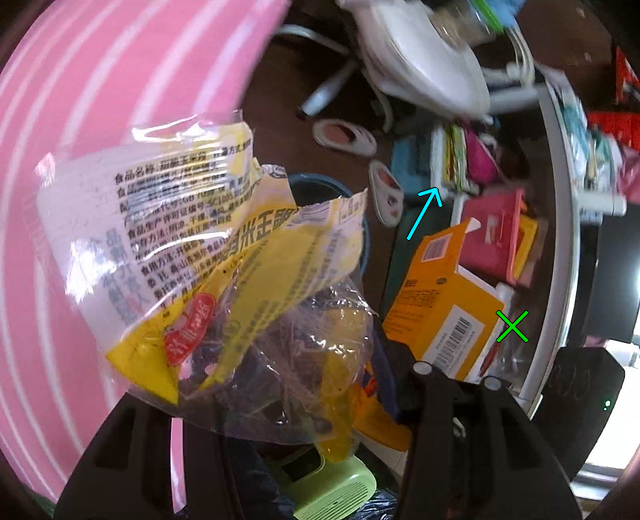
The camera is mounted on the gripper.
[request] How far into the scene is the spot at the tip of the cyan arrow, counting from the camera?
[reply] About 0.749m
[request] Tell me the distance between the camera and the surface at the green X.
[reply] About 0.539m
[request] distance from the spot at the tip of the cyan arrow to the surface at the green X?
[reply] About 0.515m
